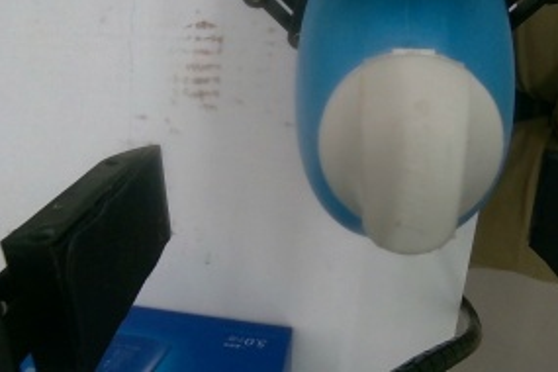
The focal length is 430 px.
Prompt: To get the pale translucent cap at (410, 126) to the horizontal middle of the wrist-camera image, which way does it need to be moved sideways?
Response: Left

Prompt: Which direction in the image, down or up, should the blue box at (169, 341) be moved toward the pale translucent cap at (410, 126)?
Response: Up

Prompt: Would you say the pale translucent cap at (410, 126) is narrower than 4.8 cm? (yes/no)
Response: Yes

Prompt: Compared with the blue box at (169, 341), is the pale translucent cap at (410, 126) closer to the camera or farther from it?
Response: Closer

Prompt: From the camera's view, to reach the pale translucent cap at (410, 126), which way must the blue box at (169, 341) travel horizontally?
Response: Right

